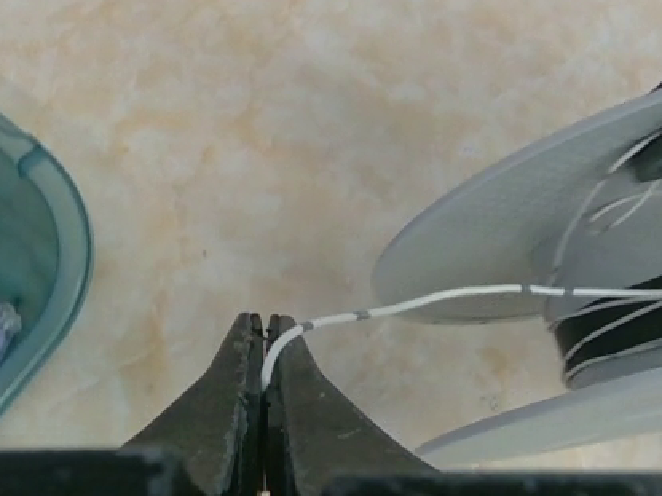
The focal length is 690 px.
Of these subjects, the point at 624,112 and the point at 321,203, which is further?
the point at 321,203

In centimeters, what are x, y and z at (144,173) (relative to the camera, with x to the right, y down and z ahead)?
(-12.0, -4.8, 43.2)

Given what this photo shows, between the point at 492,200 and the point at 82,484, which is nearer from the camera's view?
the point at 82,484

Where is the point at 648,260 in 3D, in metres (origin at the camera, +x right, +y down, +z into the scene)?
(0.095, 0.004, 0.217)

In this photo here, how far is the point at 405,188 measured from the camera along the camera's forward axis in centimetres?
45.5

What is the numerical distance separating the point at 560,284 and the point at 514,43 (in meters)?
0.315

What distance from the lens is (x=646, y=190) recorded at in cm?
20.5

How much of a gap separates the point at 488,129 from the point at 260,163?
15.8cm

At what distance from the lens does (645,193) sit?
206 mm

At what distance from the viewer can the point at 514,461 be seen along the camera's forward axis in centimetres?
39.7

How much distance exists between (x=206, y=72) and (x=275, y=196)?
10.3 centimetres

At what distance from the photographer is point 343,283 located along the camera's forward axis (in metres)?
0.427

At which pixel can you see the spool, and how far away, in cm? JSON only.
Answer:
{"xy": [552, 206], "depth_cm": 20.9}

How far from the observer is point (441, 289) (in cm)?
25.5

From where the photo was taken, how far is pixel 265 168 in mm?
445

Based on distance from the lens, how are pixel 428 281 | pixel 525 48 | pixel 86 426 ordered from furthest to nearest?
pixel 525 48, pixel 86 426, pixel 428 281

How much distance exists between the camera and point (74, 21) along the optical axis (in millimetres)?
462

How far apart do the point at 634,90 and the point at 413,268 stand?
0.350 metres
